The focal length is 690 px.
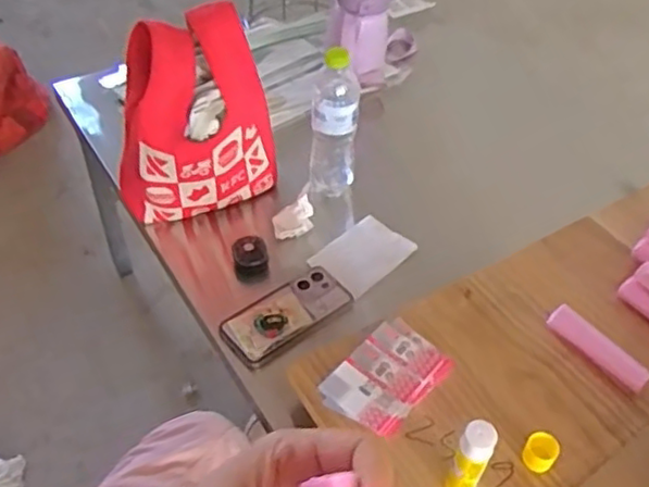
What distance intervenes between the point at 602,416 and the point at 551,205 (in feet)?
2.292

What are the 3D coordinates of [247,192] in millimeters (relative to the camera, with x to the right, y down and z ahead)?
(-112, -74, 1010)

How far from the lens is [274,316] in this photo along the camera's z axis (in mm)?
851

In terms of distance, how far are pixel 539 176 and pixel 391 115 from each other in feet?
1.078

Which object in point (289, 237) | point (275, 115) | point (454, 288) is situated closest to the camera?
point (454, 288)

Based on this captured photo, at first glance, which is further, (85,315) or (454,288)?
(85,315)

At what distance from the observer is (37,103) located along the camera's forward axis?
1.868m

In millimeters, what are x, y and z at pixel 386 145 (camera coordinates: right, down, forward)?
(116, -183, 1282)

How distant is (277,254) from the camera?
97.2cm

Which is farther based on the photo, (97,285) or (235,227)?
(97,285)

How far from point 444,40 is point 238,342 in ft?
2.491

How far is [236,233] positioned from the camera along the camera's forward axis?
1007 mm

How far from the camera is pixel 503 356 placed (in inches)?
30.65

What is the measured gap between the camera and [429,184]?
1320mm

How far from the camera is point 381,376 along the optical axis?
0.727 m

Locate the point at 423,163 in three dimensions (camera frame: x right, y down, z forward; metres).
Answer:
(0.189, -0.152, 1.307)

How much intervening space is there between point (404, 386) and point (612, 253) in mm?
347

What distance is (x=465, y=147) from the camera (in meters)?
1.320

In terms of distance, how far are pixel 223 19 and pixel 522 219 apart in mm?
727

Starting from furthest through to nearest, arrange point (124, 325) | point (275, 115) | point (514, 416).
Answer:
point (124, 325)
point (275, 115)
point (514, 416)

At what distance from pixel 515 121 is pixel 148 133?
0.729 m

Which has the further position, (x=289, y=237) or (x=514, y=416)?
(x=289, y=237)

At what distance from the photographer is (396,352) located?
0.747 m
